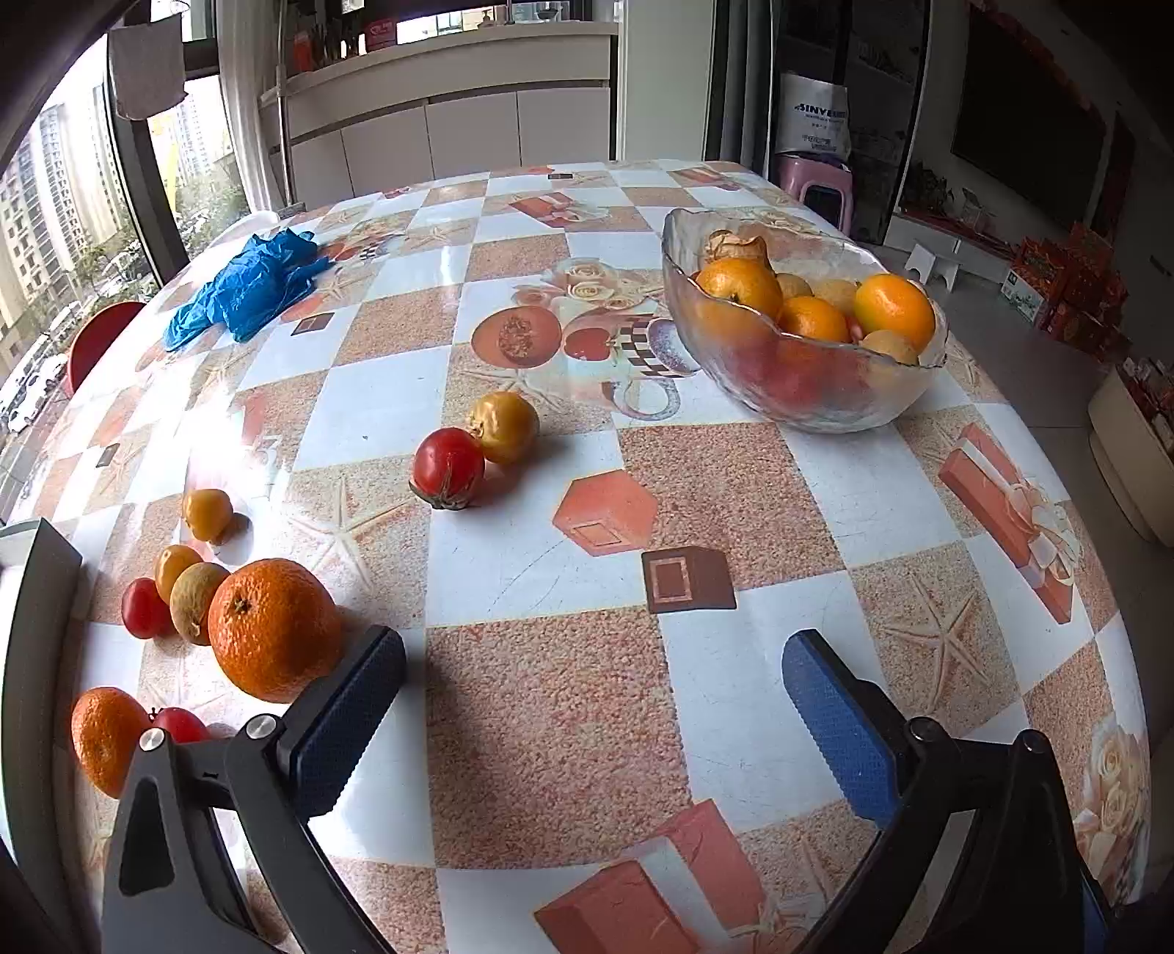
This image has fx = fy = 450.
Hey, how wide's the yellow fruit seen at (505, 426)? 2.0 centimeters.
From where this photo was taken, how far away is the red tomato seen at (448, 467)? 12.8 centimeters.
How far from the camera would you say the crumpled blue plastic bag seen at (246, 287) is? 21.5 centimeters.
